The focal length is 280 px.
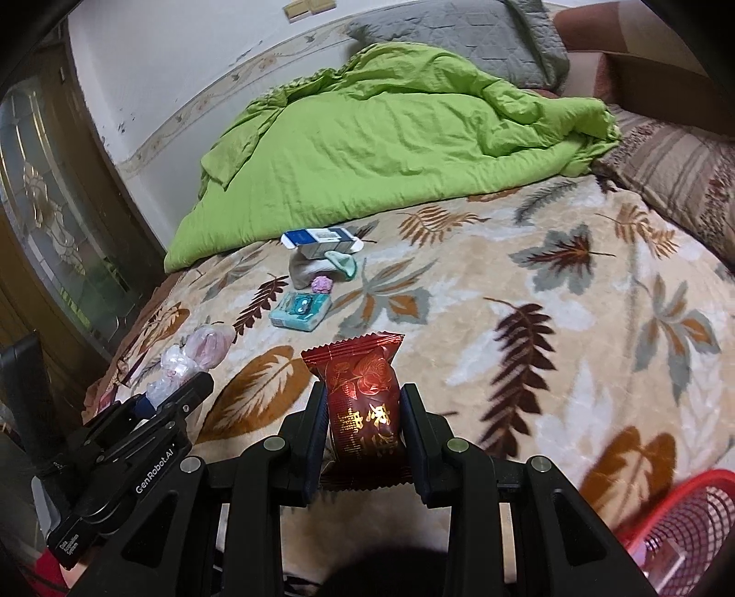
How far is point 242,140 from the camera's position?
23.81 inches

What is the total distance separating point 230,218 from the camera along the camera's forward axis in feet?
2.060

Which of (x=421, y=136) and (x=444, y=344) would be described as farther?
(x=421, y=136)

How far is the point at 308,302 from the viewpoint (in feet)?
1.202

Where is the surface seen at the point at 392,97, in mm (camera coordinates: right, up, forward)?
(77, 568, 561)

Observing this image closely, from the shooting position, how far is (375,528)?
16.0 centimetres

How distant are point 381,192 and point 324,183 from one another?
0.458 feet

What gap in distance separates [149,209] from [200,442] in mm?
1249

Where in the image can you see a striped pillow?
(679, 183)

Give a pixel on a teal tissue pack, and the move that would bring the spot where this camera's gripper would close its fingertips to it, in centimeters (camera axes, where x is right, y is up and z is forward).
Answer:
(301, 312), offset (-8.0, 4.2, 22.9)

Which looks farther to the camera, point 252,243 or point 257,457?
point 252,243

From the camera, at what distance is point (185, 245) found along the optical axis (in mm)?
673

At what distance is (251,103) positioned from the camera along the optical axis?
61.4cm

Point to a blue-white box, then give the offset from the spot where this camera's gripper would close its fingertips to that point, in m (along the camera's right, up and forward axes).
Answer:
(319, 239), offset (-0.061, 0.143, 0.243)

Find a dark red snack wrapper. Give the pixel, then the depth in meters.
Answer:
(362,391), 0.109 meters

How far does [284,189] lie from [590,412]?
0.672 metres

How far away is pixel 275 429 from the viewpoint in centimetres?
24.5

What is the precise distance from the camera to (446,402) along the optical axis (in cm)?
21.2

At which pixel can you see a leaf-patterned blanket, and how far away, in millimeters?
[528,321], 239 millimeters

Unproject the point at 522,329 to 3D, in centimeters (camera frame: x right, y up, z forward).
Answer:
(15.0, -1.1, 23.4)

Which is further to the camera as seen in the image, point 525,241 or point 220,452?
point 525,241

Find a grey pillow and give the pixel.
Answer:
(459, 36)

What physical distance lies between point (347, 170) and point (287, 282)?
0.315 metres
